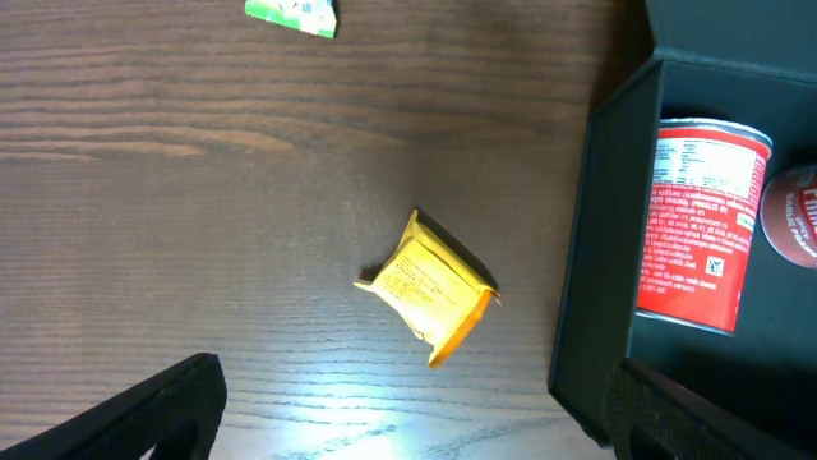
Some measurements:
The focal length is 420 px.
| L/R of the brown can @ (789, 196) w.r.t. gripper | right |
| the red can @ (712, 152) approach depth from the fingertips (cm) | 12.7 |
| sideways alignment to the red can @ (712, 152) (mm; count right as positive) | 148 |
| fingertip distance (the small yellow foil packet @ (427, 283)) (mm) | 145 |
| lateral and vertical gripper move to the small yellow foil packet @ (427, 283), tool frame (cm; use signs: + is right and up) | [0.9, -6.1] |
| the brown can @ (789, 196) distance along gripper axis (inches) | 6.1 |
